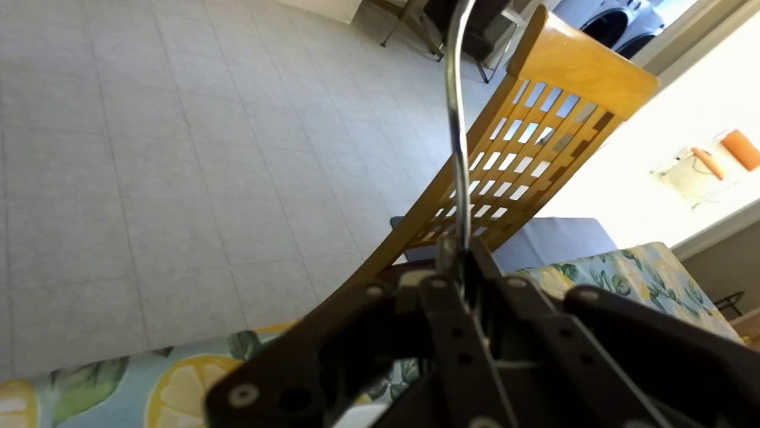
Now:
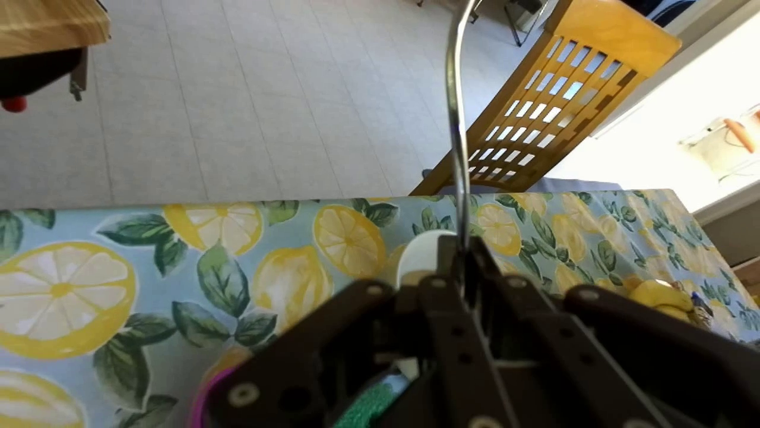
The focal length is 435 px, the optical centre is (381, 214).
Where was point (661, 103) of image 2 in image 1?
[631, 135]
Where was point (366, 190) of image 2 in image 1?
[327, 246]
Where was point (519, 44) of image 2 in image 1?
[486, 81]
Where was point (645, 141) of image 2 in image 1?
[618, 173]
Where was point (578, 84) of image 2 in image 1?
[550, 130]
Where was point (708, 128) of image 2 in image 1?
[676, 157]
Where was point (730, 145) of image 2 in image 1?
[700, 173]
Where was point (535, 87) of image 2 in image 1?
[502, 136]
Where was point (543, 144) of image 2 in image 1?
[516, 196]
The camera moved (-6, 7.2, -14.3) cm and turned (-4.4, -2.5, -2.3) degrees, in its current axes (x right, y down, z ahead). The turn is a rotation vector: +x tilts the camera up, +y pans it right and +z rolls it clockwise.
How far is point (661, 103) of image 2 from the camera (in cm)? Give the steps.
Same point in image 1: (631, 135)
Lens distortion: small
Without the rotation = (631, 135) rotated by (4.4, 2.5, 2.3) degrees = (665, 108)
Shift in y = 108 - 103 = 5 px, too small to triangulate
Depth: about 318.9 cm
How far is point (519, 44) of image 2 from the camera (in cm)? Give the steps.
Same point in image 1: (486, 81)
Lens distortion: small
Without the rotation = (486, 81) rotated by (4.4, 2.5, 2.3) degrees = (516, 47)
Shift in x = 516 - 519 = -3 px, too small to triangulate
Depth: about 327.6 cm
